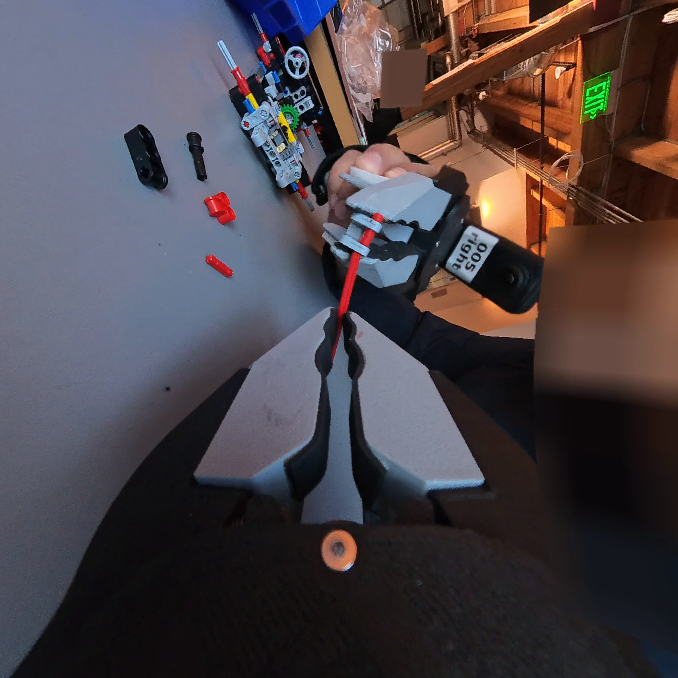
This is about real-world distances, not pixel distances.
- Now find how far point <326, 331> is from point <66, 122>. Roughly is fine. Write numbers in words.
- four inches
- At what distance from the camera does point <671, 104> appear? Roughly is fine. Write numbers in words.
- one hundred eleven inches
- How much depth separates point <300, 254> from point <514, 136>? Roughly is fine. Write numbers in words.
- one hundred eighty-three inches
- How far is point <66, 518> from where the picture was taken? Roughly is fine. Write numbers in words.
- three inches
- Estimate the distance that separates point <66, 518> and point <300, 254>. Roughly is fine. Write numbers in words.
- ten inches
